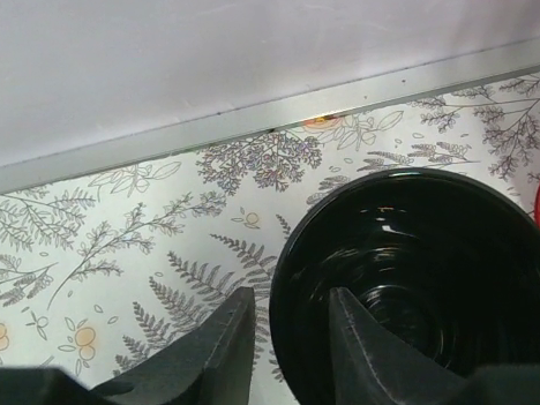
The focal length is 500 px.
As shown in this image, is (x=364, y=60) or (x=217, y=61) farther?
(x=364, y=60)

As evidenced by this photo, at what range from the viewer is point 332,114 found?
0.346 meters

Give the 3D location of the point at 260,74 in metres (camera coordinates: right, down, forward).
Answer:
(-0.006, -0.083, 0.331)

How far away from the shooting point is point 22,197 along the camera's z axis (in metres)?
0.346

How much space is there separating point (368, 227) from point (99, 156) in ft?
0.795

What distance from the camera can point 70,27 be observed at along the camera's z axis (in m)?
0.263

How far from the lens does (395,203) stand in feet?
0.557

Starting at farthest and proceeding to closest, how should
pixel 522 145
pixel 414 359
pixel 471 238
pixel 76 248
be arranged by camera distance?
pixel 76 248 > pixel 522 145 > pixel 471 238 > pixel 414 359

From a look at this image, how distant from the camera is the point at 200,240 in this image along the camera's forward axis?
1.035 ft

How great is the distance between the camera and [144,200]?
331mm

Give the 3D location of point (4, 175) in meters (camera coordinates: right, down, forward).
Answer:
(-0.189, -0.018, 0.365)

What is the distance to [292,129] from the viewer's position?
0.333 metres

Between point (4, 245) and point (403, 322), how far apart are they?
269 millimetres

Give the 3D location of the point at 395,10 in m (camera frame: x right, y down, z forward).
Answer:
(0.075, -0.113, 0.296)

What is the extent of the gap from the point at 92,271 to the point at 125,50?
0.137 metres

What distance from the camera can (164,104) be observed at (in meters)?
0.343

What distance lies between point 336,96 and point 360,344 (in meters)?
0.279

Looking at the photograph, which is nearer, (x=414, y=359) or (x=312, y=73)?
(x=414, y=359)

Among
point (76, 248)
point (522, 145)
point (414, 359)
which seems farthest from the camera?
point (76, 248)

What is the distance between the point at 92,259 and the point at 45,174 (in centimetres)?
8.0

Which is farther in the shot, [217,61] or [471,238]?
[217,61]

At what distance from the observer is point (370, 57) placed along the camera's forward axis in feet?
1.096

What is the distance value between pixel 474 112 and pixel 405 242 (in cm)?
17.3
